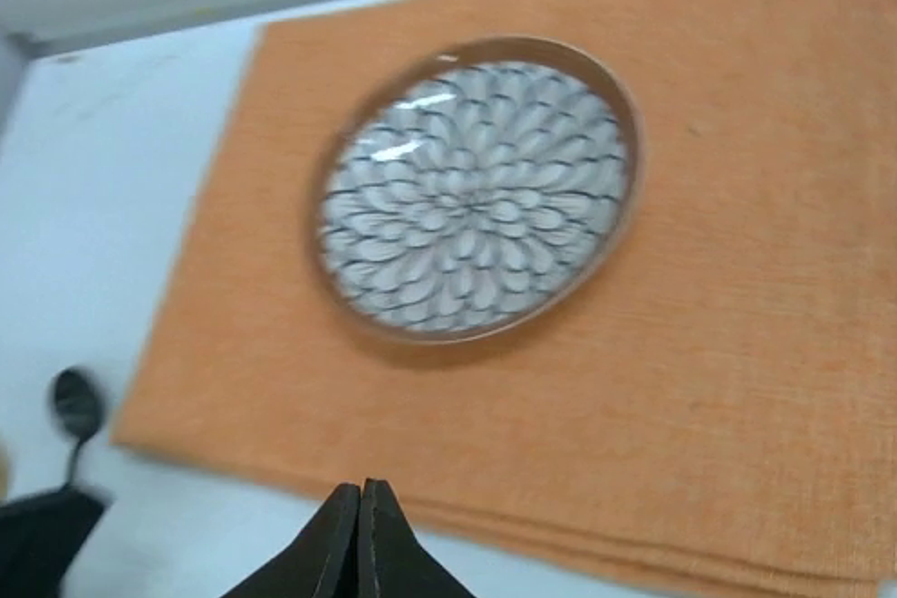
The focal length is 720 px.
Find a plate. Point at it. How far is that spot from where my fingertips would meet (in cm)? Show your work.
Where the fingertips would meet: pixel (362, 496), depth ~ 14.9 cm
Plate: pixel (479, 185), depth ~ 44.0 cm
Forward = object depth - fingertip depth = 44.0 - 14.9 = 29.1 cm
Right of the fingertips ~ 6.2 cm
Down from the fingertips ~ -15.3 cm
Straight-line distance = sqrt(forward**2 + right**2 + down**2) = sqrt(29.1**2 + 6.2**2 + (-15.3)**2) = 33.5 cm
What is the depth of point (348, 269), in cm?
44.2
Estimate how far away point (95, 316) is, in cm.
56.7
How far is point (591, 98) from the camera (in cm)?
40.7
